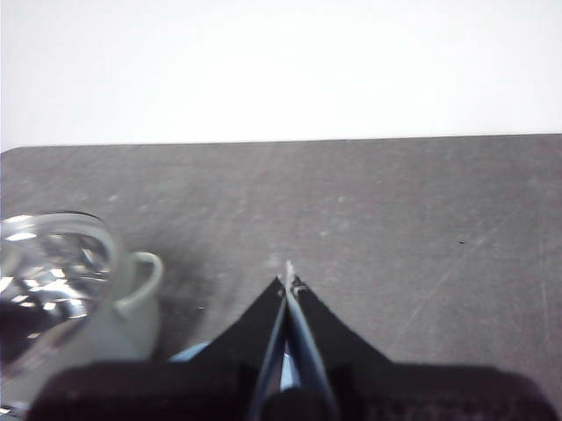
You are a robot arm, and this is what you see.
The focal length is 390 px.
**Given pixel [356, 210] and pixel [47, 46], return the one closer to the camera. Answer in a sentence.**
Of pixel [356, 210] and pixel [47, 46], the one in front from the camera's view is pixel [356, 210].

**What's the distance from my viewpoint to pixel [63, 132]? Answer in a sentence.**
Pixel [63, 132] is at a depth of 92.1 cm.

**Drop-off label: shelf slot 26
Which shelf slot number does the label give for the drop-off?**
Slot 26

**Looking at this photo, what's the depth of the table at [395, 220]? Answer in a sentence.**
The distance from the camera to the table at [395, 220] is 58.1 cm.

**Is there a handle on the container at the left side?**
Yes, there is.

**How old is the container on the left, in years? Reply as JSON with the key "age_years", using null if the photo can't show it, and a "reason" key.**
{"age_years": null, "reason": "The photo can't show how old the container is."}

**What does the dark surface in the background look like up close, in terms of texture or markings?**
It is dark grey-brown with a faint mottled look and a few light scuffs.

